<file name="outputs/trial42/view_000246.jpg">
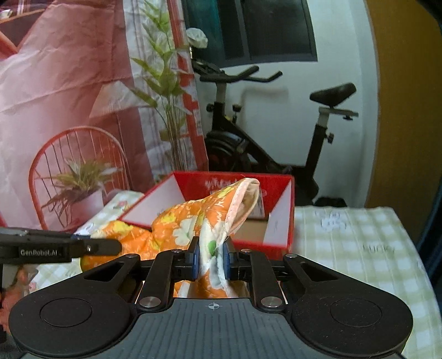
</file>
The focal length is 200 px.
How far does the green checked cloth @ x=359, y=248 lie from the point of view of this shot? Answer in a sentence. From the viewpoint of this photo, the green checked cloth @ x=359, y=248 is 355 millimetres away.
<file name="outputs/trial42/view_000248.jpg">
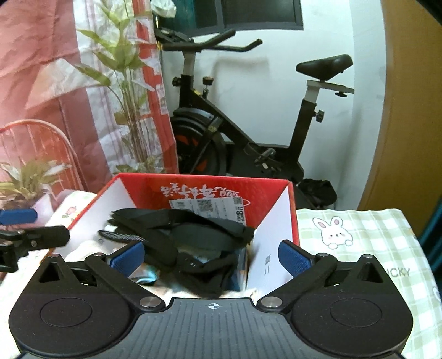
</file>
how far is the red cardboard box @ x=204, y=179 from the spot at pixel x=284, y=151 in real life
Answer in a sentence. Measured point to point, the spot at pixel x=284, y=151 and the red cardboard box @ x=204, y=179 are 684 millimetres apart.
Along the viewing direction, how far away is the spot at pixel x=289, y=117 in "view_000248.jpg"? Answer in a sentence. The depth of the spot at pixel x=289, y=117 in "view_000248.jpg" is 1043 millimetres.
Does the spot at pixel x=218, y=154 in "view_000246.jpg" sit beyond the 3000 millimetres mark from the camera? No.
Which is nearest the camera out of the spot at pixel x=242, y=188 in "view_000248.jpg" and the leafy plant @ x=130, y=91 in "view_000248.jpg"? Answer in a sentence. Of the spot at pixel x=242, y=188 in "view_000248.jpg" and the leafy plant @ x=130, y=91 in "view_000248.jpg", nearest the camera position is the spot at pixel x=242, y=188 in "view_000248.jpg".
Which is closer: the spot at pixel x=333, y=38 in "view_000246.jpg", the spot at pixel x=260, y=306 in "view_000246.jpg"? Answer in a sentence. Looking at the spot at pixel x=333, y=38 in "view_000246.jpg" and the spot at pixel x=260, y=306 in "view_000246.jpg", the camera sits closer to the spot at pixel x=260, y=306 in "view_000246.jpg".
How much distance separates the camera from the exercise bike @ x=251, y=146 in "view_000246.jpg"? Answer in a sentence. Relative to the camera, the exercise bike @ x=251, y=146 in "view_000246.jpg" sits at a depth of 1131 millimetres.
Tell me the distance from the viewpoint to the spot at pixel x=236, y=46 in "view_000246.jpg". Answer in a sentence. In camera coordinates, the spot at pixel x=236, y=46 in "view_000246.jpg" has a depth of 1257 millimetres.
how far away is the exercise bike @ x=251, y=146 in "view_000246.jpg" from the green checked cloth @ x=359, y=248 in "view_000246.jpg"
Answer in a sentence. distance from the green checked cloth @ x=359, y=248 in "view_000246.jpg" to the exercise bike @ x=251, y=146 in "view_000246.jpg" is roughly 872 millimetres
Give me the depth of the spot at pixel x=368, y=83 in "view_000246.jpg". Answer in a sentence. The distance between the lens and the spot at pixel x=368, y=83 in "view_000246.jpg" is 684 millimetres.
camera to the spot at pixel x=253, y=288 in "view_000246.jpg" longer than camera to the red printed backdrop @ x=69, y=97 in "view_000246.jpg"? No.
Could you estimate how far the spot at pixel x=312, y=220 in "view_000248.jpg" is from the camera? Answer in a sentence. Along the camera's viewing axis, the spot at pixel x=312, y=220 in "view_000248.jpg" is 394 millimetres out.
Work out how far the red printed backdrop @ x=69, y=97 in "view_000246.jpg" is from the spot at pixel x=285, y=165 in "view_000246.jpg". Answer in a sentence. The spot at pixel x=285, y=165 in "view_000246.jpg" lies at a distance from the red printed backdrop @ x=69, y=97 in "view_000246.jpg" of about 1049 millimetres.
